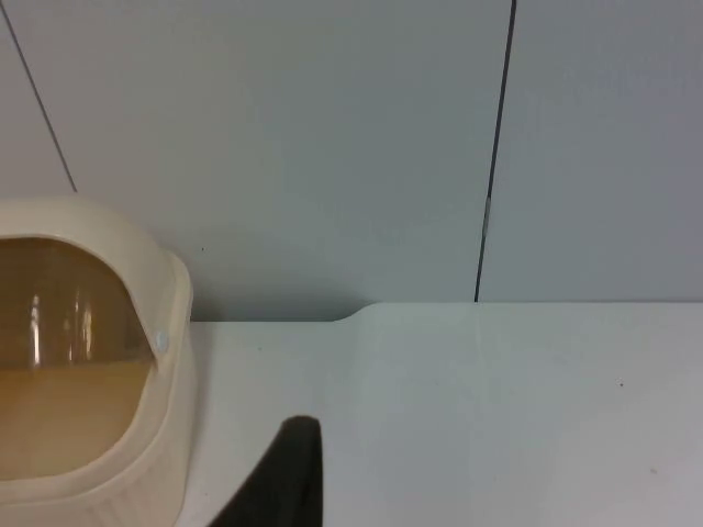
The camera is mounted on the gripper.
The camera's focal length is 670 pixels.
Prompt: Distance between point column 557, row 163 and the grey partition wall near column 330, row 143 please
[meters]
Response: 0.204 m

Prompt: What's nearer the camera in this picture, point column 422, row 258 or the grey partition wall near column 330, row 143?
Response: The grey partition wall near column 330, row 143

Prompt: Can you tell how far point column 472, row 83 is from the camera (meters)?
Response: 0.547 m

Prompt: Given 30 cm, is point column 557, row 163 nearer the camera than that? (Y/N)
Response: N

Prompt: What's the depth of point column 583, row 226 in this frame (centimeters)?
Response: 65.7 cm

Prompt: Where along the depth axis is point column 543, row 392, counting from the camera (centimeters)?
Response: 64.9 cm

